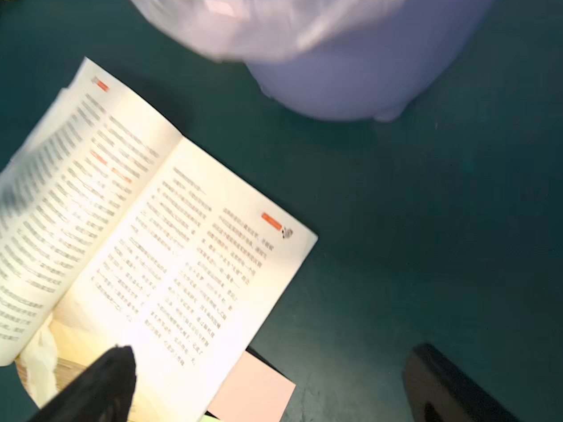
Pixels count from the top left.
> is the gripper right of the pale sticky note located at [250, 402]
Yes
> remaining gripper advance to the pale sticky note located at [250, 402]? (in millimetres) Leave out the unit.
89
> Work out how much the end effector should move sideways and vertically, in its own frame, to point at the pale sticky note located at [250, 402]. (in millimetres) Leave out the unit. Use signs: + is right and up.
-12, -161
